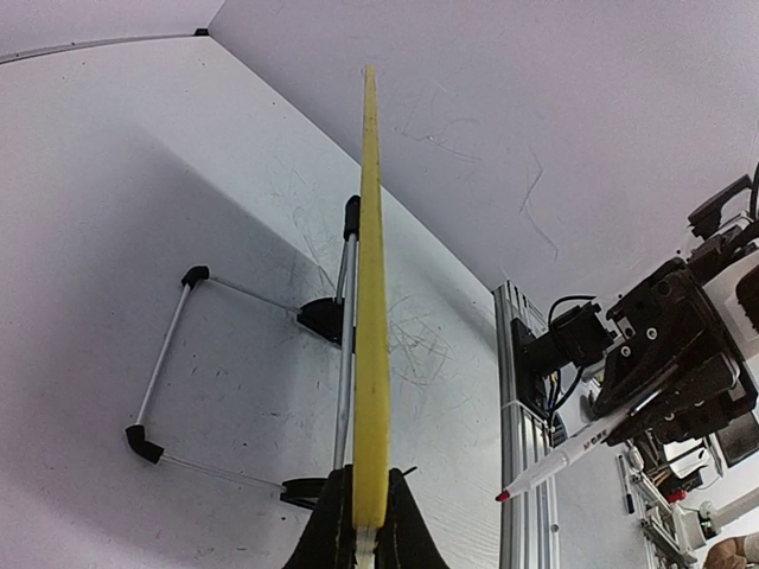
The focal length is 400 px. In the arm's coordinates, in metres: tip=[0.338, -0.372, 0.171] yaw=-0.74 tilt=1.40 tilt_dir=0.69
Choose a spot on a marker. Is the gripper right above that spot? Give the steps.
Marker: pixel (588, 438)
Where the gripper would land: (181, 548)
Error right in the picture ~ 0.095 m
Error up in the picture ~ 0.029 m
Picture right, in the arm's axes = (cos(yaw), sin(yaw)) = (cos(-0.74), sin(-0.74)) = (0.738, -0.674)
Picture up, in the arm's axes = (-sin(yaw), cos(yaw)) = (0.674, 0.738)
Move = error right * picture right + error up * picture up = 0.095 * (0.738, -0.674) + 0.029 * (0.674, 0.738) = (0.090, -0.043) m
New position = tip + move = (0.338, -0.372) + (0.090, -0.043) = (0.428, -0.415) m
Length of the move = sqrt(0.090**2 + (-0.043)**2) = 0.100 m
Lined up (within 0.02 m)? 0.100 >= 0.02, so no
